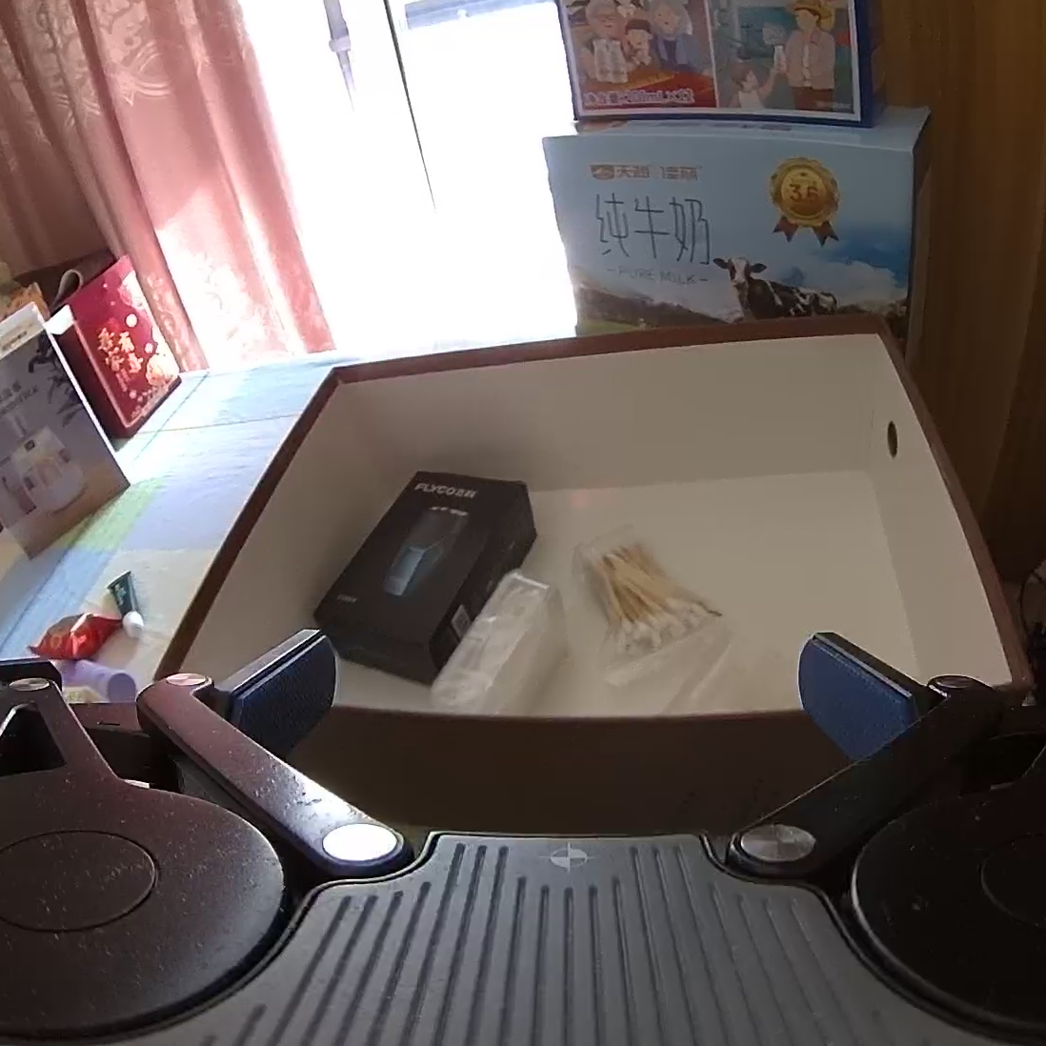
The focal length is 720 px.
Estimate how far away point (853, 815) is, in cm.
6.1
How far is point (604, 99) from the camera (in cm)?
47.9
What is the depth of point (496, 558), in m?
0.408
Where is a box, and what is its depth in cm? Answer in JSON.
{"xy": [451, 536], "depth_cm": 40.6}
